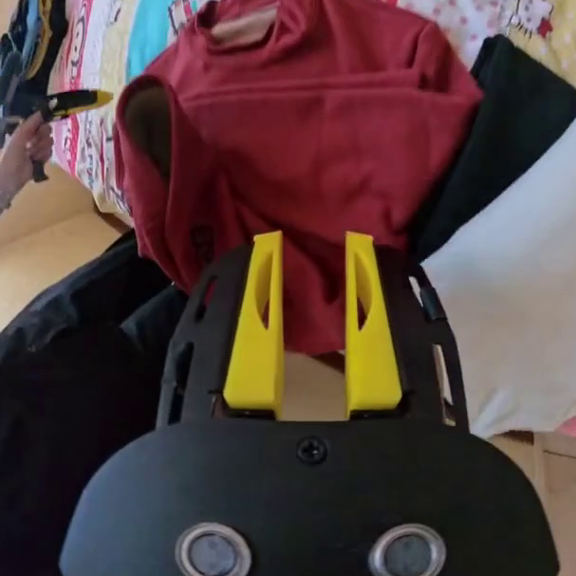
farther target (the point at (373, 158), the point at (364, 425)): The point at (373, 158).
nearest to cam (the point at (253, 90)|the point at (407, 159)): The point at (407, 159).
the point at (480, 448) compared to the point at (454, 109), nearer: The point at (480, 448).
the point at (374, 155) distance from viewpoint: 193 millimeters.
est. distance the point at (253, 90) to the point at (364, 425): 275 millimeters.
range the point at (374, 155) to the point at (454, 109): 76 millimeters.
